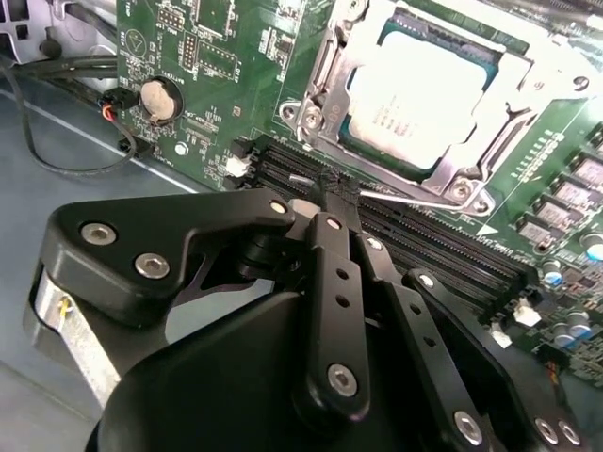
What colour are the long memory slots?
Black
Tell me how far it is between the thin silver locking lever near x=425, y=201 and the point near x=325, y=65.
about 72 millimetres
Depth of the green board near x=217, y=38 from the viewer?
about 164 millimetres
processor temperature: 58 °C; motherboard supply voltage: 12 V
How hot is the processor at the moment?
The processor is at 58 °C.
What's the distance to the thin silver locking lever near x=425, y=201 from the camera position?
about 166 millimetres
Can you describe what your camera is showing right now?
A black gripper reaches over a green computer circuit board, with its tip near a thin metal lever beside a processor socket.
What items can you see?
Motherboard, CPU in its socket, memory slots, coin battery, cables, black gripper
